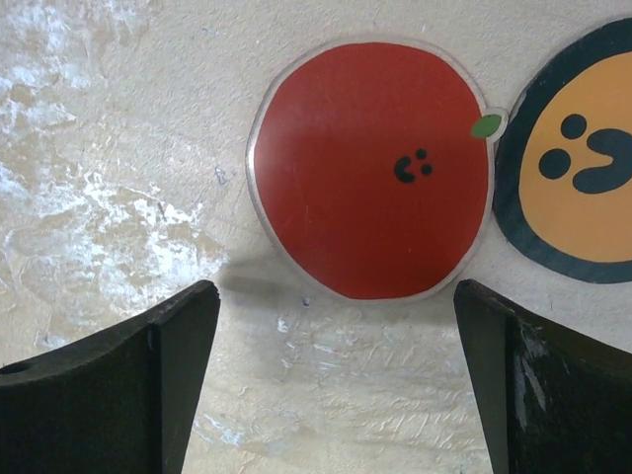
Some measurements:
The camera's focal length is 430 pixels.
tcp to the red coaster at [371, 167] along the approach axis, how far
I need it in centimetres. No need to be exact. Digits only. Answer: 3
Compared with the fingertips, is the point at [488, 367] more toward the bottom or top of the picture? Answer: bottom
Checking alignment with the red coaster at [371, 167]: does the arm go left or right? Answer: right
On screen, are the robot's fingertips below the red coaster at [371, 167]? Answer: yes
